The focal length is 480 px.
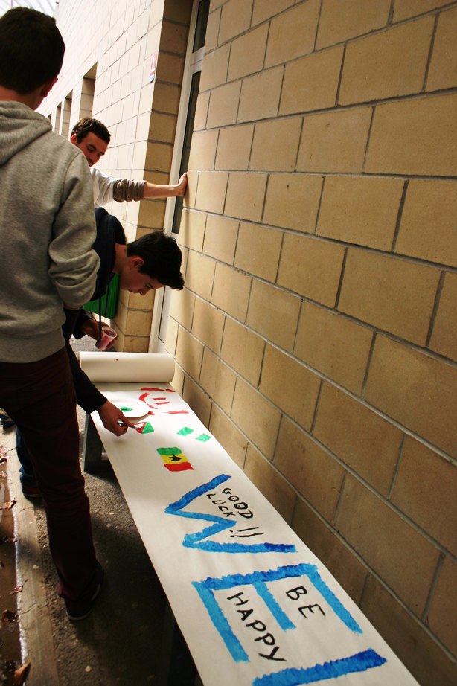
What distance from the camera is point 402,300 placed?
1166 millimetres

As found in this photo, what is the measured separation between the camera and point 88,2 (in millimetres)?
6188

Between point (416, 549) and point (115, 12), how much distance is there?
5.05 m

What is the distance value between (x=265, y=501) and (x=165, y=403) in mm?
777

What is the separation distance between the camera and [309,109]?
1.51 metres

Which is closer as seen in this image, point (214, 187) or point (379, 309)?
point (379, 309)

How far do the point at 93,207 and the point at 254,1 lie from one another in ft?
4.07

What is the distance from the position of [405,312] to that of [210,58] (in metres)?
1.77

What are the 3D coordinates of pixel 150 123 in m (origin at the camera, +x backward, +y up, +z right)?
(-3.09, 1.41, -0.50)

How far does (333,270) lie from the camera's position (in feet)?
4.56

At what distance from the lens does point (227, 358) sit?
6.66 feet

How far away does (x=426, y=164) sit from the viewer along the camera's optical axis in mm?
1098

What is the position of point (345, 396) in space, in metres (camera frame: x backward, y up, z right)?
(-1.34, -0.15, 0.33)

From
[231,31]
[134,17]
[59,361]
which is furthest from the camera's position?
[134,17]

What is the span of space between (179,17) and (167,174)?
37.1 inches

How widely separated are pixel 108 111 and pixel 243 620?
14.6 feet

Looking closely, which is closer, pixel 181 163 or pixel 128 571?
pixel 128 571

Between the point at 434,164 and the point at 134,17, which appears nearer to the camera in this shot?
the point at 434,164

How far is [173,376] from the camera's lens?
252 centimetres

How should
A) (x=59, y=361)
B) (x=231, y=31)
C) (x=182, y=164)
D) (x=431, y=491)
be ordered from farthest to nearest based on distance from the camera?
(x=182, y=164) → (x=231, y=31) → (x=59, y=361) → (x=431, y=491)

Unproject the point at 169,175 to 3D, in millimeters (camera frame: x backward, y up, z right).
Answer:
(-3199, 1113, -394)

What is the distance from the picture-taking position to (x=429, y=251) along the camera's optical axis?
3.58 ft

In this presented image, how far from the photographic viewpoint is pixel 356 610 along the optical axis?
1157 millimetres
